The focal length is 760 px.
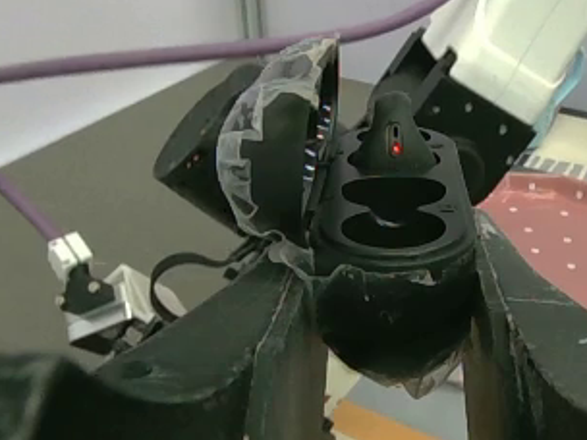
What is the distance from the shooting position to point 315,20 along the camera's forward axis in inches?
39.65

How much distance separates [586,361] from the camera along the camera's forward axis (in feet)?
0.25

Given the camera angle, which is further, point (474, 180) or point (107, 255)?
point (107, 255)

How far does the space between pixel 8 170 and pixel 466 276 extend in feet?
2.45

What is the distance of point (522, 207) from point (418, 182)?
1.795 feet

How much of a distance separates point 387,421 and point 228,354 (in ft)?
1.34

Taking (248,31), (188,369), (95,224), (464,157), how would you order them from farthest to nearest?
(248,31) > (95,224) > (464,157) > (188,369)

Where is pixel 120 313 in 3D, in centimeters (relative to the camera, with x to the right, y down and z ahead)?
(-8.7, 4.7, 40.7)

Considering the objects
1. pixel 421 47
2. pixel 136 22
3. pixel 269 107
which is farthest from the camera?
pixel 136 22

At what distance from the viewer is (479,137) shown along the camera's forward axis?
13.25 inches

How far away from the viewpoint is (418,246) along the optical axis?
0.11m

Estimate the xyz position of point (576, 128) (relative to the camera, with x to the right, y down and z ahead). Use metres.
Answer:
(0.300, -0.096, 0.767)

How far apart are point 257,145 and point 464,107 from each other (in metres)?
0.24

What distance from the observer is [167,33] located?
3.149 feet

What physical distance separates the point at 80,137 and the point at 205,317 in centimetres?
78.0

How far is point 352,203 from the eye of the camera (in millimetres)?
116

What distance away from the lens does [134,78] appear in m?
0.93

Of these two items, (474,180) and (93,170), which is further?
(93,170)

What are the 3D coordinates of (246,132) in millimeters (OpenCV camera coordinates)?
(-7, -13, 108)

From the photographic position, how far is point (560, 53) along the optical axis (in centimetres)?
32.6

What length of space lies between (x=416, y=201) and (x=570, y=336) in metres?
0.04

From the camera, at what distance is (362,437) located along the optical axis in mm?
466

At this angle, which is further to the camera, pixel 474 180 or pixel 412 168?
pixel 474 180
